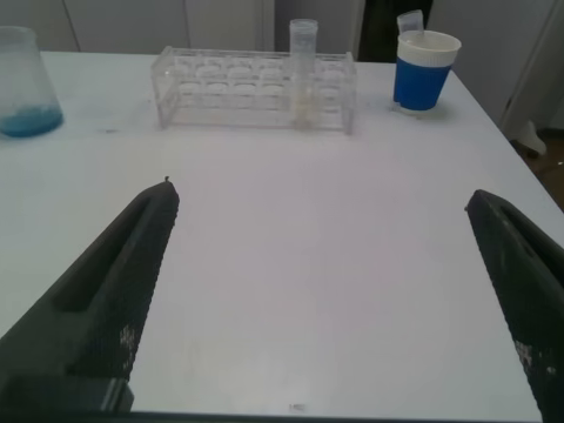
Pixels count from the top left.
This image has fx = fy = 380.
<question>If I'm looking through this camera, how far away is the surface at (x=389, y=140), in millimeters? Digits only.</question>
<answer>466</answer>
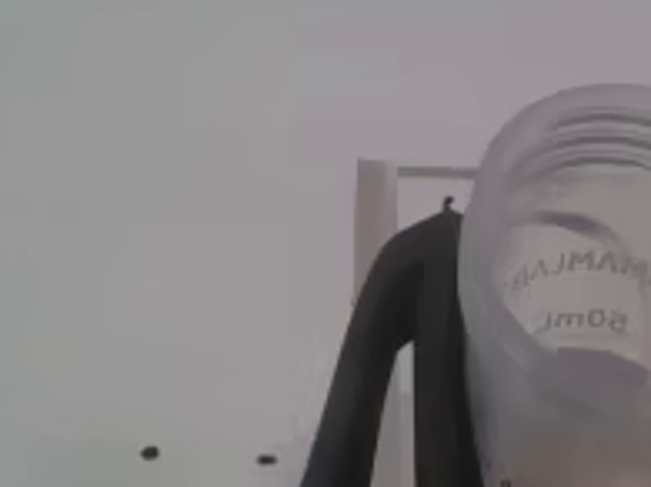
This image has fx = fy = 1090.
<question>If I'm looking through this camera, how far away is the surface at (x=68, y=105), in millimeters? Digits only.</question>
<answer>252</answer>
